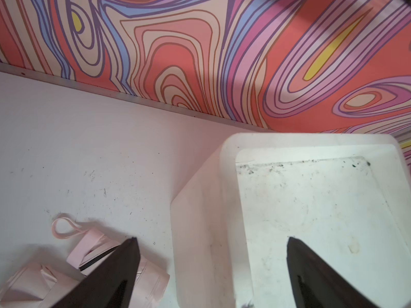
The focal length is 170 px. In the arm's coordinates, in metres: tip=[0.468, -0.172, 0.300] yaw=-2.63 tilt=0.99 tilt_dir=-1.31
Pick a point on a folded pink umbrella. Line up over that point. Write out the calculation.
Folded pink umbrella: at (30, 280)
Spot straight below the gripper: (159, 246)
Gap right in the picture: about -0.170 m
Gap up in the picture: about -0.038 m
Picture right, in the arm's axes = (cos(yaw), sin(yaw)) = (cos(-2.63), sin(-2.63)) = (-0.872, -0.490)
Picture up, in the arm's axes = (-sin(yaw), cos(yaw)) = (0.490, -0.872)
Move = gap right * picture right + gap up * picture up = -0.170 * (-0.872, -0.490) + (-0.038) * (0.490, -0.872) = (0.130, 0.116) m
Target = tip + move = (0.468, -0.172) + (0.130, 0.116) = (0.598, -0.056) m
Distance to move = sqrt(0.130^2 + 0.116^2) = 0.174 m
Lined up before the move (within 0.02 m)? 0.174 >= 0.02, so no
